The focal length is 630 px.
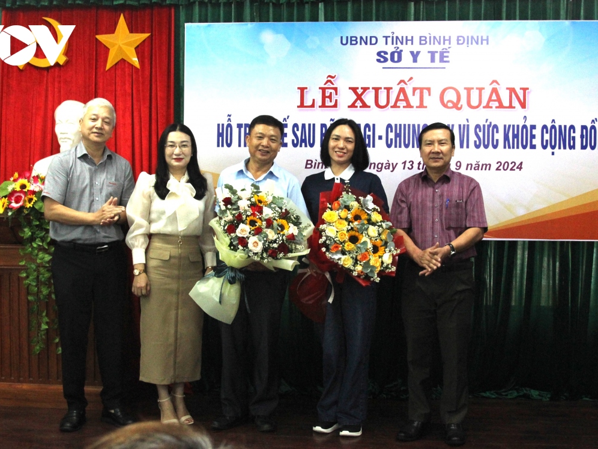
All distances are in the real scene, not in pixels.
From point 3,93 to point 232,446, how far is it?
3747mm

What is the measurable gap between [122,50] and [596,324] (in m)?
3.28

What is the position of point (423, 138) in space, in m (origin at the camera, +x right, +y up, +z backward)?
(0.61, 0.42, -3.11)

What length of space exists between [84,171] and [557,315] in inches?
110

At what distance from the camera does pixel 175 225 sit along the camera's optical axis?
305cm

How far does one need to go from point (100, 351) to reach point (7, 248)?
33.5 inches

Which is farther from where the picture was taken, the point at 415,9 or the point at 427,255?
the point at 415,9

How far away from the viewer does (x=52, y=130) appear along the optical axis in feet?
12.8

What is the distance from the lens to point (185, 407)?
3236 millimetres

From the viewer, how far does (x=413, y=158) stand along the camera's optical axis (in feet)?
12.0

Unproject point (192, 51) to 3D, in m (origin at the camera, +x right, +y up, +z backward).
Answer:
(-0.62, 1.01, -3.70)

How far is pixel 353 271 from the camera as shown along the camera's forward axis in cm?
284

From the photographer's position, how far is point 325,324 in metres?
3.11

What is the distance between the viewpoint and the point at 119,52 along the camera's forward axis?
385 cm

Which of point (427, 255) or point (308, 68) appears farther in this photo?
point (308, 68)

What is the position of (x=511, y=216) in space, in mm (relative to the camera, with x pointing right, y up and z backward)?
(1212, 44, -3622)

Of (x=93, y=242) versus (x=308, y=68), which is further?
(x=308, y=68)

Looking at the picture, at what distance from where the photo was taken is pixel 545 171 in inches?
142

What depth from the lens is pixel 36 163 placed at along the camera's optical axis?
3.70 metres

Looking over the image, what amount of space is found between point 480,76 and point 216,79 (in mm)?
1524

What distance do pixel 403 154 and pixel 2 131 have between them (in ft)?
8.03
